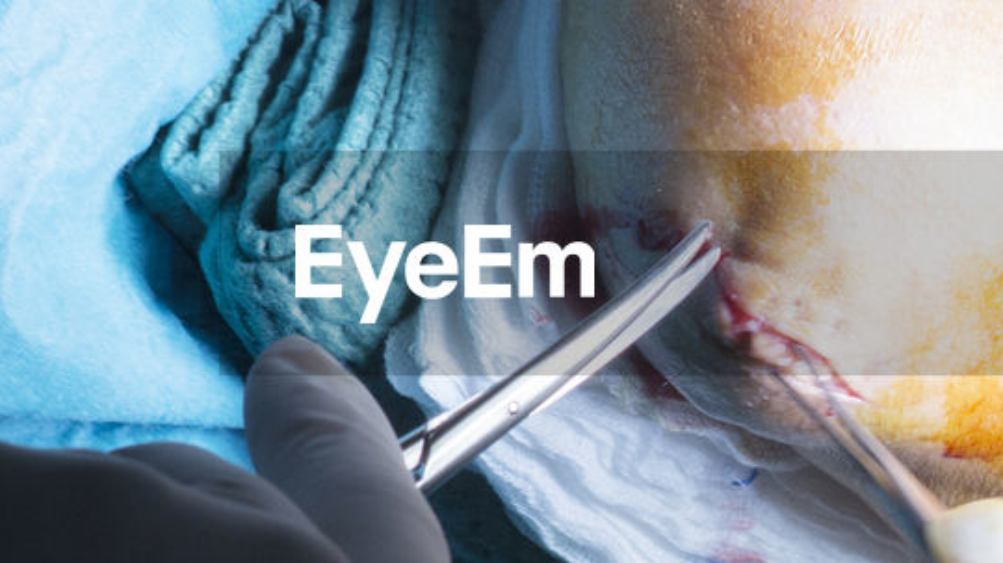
Give me the range from the camera to the folded teal towel seen at 379,183. Tell me briefly.
Answer: About 43.0 cm.
How far is the folded teal towel seen at 379,183 to the surgical scissors seen at 558,365? Tell me briefly.
Answer: The distance is about 9.7 cm.
Seen from the camera, which is farther off, the spot at 344,103 or the spot at 805,222? Tell me briefly.
Answer: The spot at 344,103 is further away.
Does the spot at 896,233 or the spot at 39,389 sit farther from the camera? Tell me briefly.
Answer: The spot at 39,389 is the farther one.
Please give distance of the spot at 344,103 from the spot at 805,222. Tell me briefly.
Answer: It comes to 14.6 cm.
please estimate depth for the surgical scissors seen at 558,365
Tell me briefly.
Answer: I'd estimate 35.8 cm.
I'm wondering how far the spot at 896,233 is from the spot at 39,389. Tell me briefly.
Answer: They're about 23.5 cm apart.
